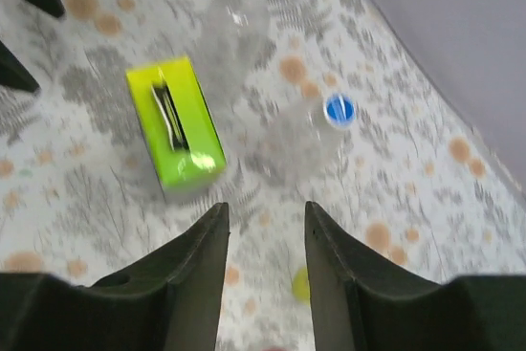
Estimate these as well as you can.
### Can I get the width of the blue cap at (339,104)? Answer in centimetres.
About 2.5 cm across.

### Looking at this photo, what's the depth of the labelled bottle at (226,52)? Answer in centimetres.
It's roughly 51.6 cm from the lens.

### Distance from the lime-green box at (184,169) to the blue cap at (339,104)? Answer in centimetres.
My estimate is 13.3 cm.

